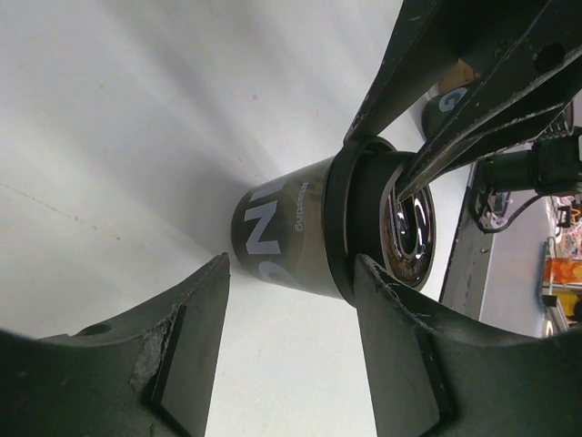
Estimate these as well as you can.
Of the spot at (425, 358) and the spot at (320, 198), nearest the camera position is the spot at (425, 358).
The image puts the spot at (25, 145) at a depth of 165 millimeters.
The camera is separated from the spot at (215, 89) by 239 millimeters.
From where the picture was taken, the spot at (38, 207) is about 167 millimeters away.
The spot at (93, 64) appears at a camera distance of 187 millimeters.
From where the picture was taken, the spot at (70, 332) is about 171 millimeters away.
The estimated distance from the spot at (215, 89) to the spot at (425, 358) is 220 millimeters.
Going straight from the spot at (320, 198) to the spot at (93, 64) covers 141 millimeters.
